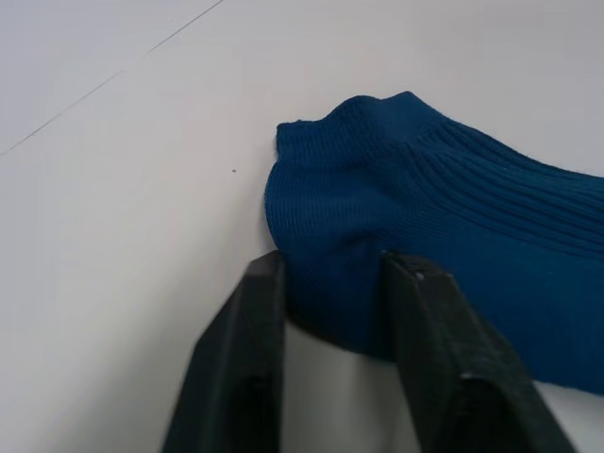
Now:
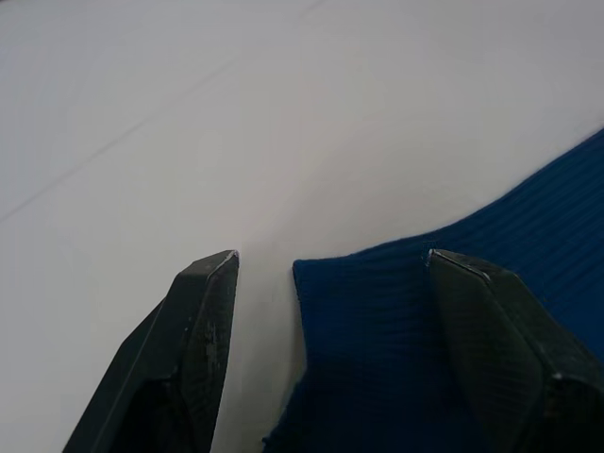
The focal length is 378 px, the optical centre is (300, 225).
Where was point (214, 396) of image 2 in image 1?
on the gripper
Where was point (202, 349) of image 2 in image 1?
on the gripper
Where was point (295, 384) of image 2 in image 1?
moved
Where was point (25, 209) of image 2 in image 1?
out of view
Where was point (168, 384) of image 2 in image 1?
on the gripper
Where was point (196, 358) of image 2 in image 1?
on the gripper
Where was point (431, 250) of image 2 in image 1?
on the gripper
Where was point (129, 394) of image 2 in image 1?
on the gripper
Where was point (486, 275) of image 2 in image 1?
on the gripper
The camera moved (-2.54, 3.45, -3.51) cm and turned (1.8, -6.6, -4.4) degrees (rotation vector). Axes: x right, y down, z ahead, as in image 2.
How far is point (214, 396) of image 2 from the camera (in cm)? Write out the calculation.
Same point in image 1: it moves with the camera, so can't triangulate
Estimated depth ~ 6.9 cm
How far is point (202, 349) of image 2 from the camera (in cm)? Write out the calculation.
Same point in image 1: it moves with the camera, so can't triangulate
Estimated depth ~ 6.4 cm
